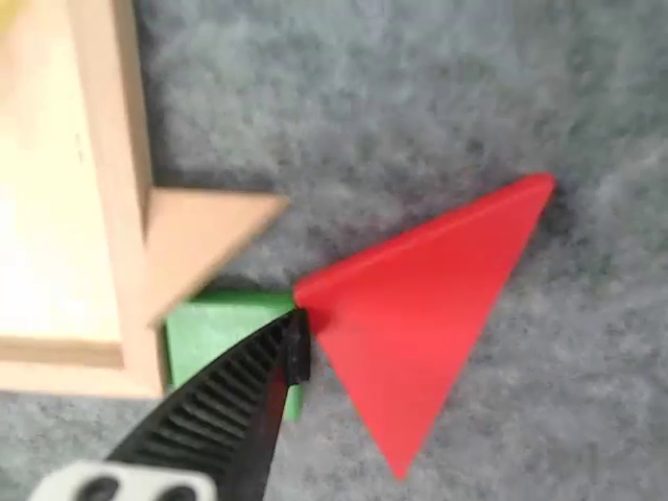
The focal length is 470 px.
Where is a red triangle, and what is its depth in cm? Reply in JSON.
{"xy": [400, 310], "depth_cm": 11.9}
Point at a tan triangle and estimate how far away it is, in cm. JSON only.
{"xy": [198, 227], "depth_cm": 11.5}
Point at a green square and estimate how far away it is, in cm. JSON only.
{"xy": [205, 326], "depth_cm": 12.3}
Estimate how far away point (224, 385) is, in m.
0.096
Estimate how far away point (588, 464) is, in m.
0.144
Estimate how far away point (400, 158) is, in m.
0.114
